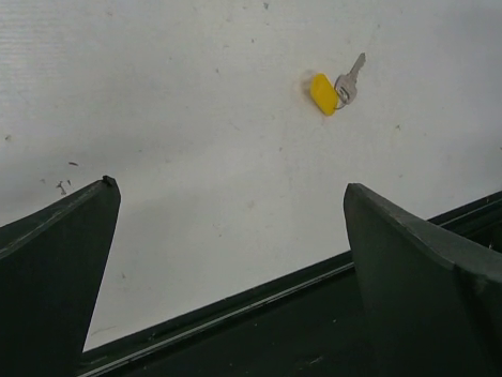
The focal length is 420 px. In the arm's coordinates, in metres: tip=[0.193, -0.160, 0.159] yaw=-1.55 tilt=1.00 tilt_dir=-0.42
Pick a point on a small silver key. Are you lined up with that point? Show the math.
Small silver key: at (346, 84)
Going straight down, the gripper lands at: (112, 164)
Offset right in the image ≈ 0.206 m
Offset up in the image ≈ 0.065 m
Image right, in the arm's axes = (cos(yaw), sin(yaw)) = (cos(-1.55), sin(-1.55)) = (0.021, -1.000)
Image up, in the arm's axes = (-sin(yaw), cos(yaw)) = (1.000, 0.021)
Move = offset right × image right + offset up × image up = 0.206 × (0.021, -1.000) + 0.065 × (1.000, 0.021) = (0.069, -0.205) m
Goal = tip + move = (0.193, -0.160) + (0.069, -0.205) = (0.262, -0.365) m
Distance to move = √(0.069² + (-0.205)²) = 0.216 m
Lined up (within 0.02 m)? 0.216 ≥ 0.02, so no
